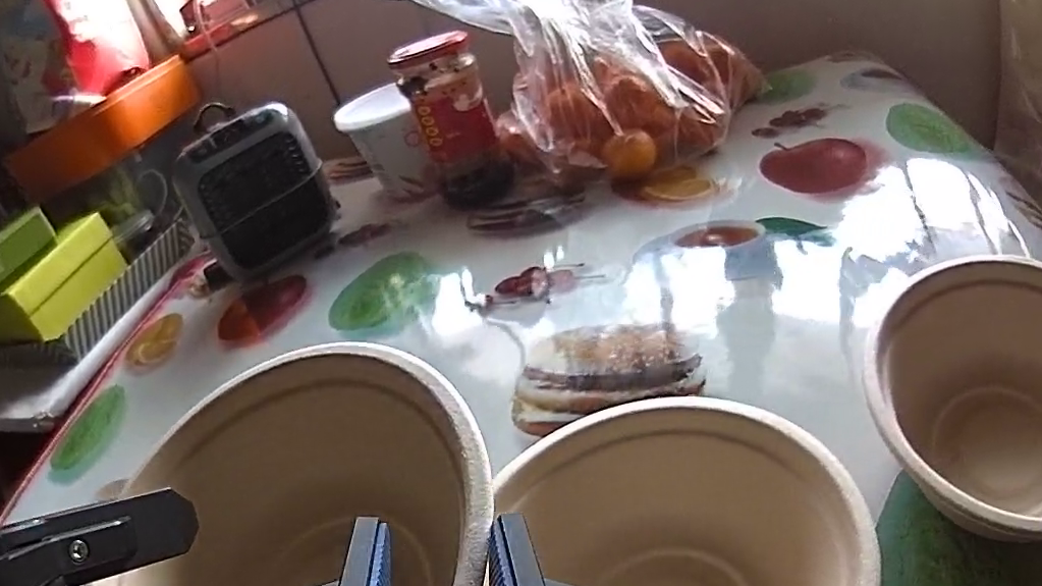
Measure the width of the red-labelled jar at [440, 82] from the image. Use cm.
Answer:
approx. 5.6cm
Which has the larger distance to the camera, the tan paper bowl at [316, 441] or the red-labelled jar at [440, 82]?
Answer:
the red-labelled jar
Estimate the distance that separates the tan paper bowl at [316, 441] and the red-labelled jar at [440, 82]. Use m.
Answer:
approx. 0.342m
